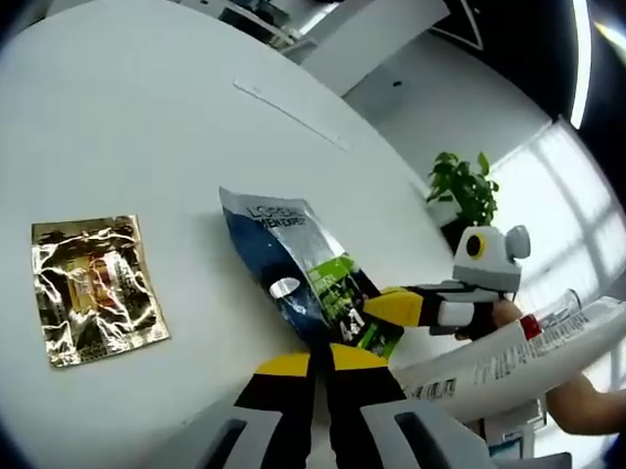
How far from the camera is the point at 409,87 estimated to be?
247.3cm

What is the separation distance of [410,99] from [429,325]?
315.0 centimetres

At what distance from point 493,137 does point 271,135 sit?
8.761ft

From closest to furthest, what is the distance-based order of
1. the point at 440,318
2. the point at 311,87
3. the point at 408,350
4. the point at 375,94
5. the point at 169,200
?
the point at 169,200 → the point at 440,318 → the point at 408,350 → the point at 311,87 → the point at 375,94

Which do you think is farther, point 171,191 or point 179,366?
point 171,191

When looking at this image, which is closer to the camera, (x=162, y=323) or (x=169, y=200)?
(x=162, y=323)

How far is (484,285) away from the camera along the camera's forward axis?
184 millimetres

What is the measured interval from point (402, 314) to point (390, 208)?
296 millimetres

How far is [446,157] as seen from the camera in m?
0.805

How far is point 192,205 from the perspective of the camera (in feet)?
0.427

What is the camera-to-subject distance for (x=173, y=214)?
0.384ft

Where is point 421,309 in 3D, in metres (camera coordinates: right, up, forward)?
(0.088, -0.061, 0.167)

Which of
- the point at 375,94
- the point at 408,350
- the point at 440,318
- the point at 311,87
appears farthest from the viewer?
the point at 375,94

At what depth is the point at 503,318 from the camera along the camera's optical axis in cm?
16.5

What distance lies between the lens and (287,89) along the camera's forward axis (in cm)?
40.7

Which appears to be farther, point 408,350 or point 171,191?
point 408,350

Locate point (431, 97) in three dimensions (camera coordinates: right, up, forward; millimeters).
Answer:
(1466, 1719, 2270)

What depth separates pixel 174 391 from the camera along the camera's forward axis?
2.77 inches

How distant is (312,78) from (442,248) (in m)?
0.759

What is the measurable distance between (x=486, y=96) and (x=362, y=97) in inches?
70.58

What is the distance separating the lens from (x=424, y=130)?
7.680 feet

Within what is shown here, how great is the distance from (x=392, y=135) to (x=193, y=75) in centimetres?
287.1

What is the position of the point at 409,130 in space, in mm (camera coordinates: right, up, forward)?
(1168, 1273, 2473)
